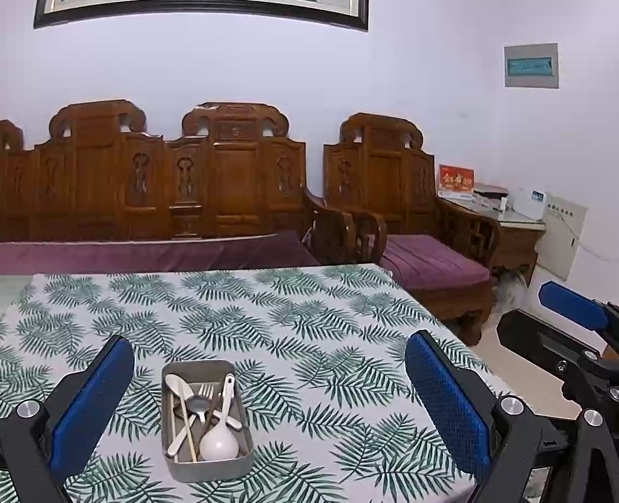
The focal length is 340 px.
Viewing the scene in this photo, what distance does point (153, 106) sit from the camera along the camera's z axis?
1.400 meters

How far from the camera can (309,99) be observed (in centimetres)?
161.9

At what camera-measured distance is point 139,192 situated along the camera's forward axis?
56.43 inches

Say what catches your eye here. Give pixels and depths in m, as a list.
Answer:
- white ladle-like spoon [219,439]: 0.409 m
- metal fork [205,393]: 0.511 m
- cream spoon [175,385]: 0.499 m
- counter [315,323]: 0.782 m
- leaf-print cloth [215,307]: 0.799 m

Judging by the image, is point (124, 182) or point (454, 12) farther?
point (454, 12)

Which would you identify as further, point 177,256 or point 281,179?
point 281,179

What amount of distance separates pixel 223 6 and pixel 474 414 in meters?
1.820

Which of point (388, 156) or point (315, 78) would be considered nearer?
point (315, 78)

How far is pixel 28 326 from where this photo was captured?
1.868 feet

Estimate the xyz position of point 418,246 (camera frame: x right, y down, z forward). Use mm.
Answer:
(546, -22, 1638)

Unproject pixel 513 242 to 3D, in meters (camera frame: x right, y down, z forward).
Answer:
(1.139, -0.042, 1.632)

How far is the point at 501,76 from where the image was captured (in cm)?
186.2

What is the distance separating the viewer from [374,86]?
1.689 m

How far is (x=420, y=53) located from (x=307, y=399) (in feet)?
6.394

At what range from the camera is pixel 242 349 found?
658 mm

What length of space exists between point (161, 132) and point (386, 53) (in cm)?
130.0

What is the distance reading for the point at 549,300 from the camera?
0.202m

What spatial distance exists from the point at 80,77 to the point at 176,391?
1591mm
